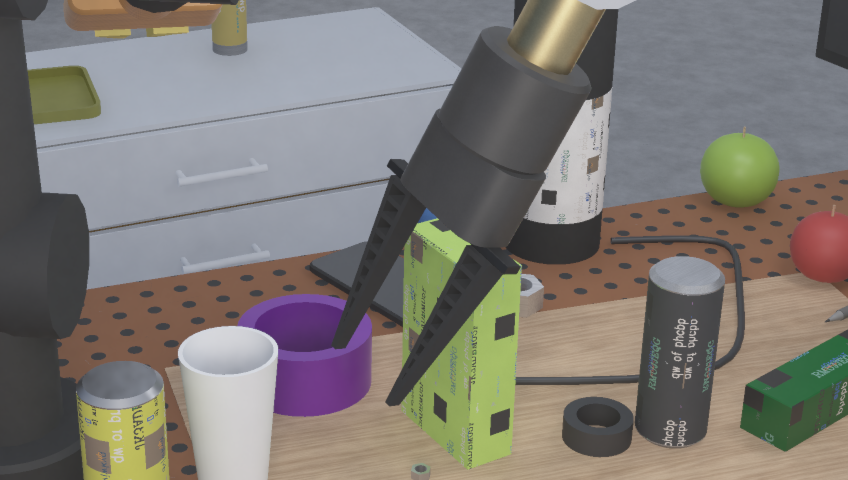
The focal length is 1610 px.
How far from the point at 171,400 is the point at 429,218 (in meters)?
0.307

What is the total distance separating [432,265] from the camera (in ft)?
3.660

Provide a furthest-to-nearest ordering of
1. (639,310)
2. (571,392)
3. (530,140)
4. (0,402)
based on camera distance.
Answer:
(639,310) > (571,392) > (0,402) > (530,140)

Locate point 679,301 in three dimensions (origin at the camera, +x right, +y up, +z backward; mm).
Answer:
(176, -42, -1112)

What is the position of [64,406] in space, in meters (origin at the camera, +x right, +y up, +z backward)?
(-0.254, -0.118, -1.141)

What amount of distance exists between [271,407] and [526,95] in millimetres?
312

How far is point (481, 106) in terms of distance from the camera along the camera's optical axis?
89.7 cm

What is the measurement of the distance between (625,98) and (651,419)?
2.846 metres

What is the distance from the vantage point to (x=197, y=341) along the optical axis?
3.556 feet

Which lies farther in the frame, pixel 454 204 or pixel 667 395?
pixel 667 395

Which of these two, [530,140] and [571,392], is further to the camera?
[571,392]

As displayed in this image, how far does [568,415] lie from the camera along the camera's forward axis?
117.2cm

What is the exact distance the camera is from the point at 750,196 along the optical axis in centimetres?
150.9

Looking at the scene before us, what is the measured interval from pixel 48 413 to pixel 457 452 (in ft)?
0.939

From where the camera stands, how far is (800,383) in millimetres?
1180

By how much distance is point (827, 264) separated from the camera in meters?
1.373

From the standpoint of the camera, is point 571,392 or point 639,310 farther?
point 639,310

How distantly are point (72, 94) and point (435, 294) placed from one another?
3.814ft

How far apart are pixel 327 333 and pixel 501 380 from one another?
0.634ft

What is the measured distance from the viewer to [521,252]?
1434 mm

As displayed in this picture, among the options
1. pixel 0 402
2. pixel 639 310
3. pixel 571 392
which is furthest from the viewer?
pixel 639 310

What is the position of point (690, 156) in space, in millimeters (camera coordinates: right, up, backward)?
(602, 189, -3641)

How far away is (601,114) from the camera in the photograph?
1.379 metres
